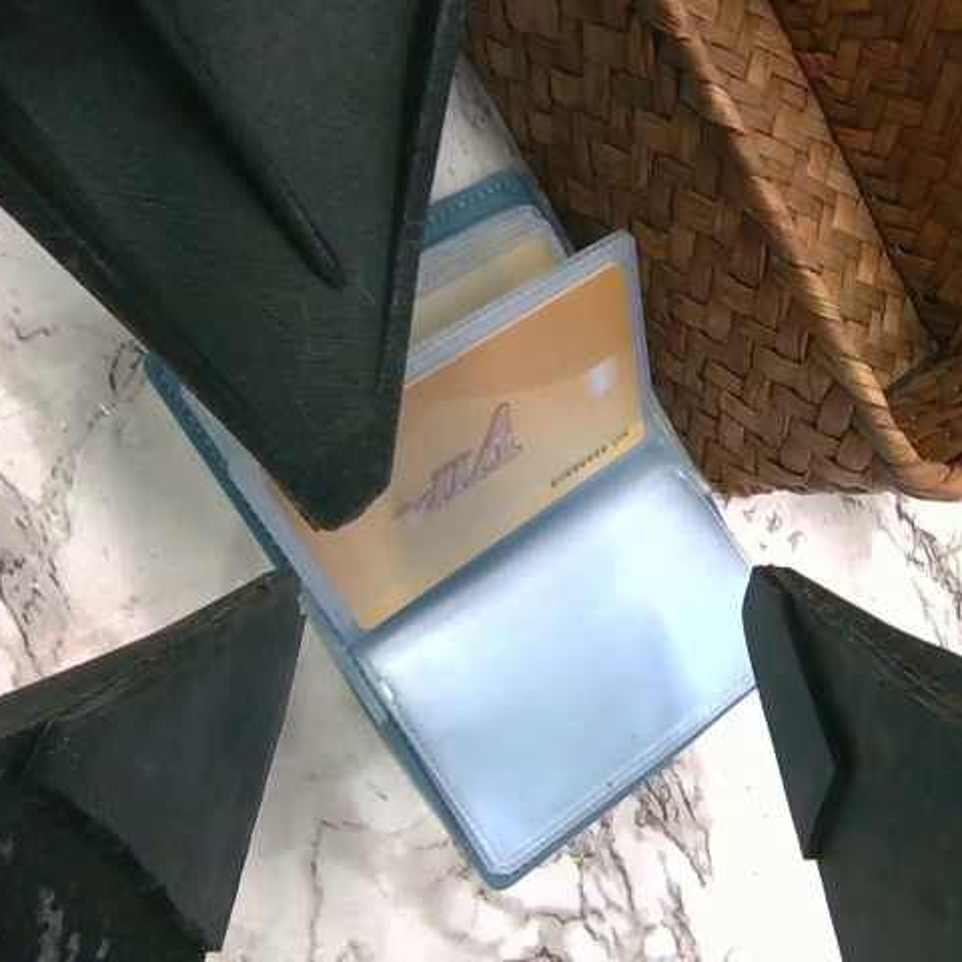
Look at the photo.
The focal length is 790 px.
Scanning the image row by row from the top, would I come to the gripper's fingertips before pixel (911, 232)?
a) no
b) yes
a
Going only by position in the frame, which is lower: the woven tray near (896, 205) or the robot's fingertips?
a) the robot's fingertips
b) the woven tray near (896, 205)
a
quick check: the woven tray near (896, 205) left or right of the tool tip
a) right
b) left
a
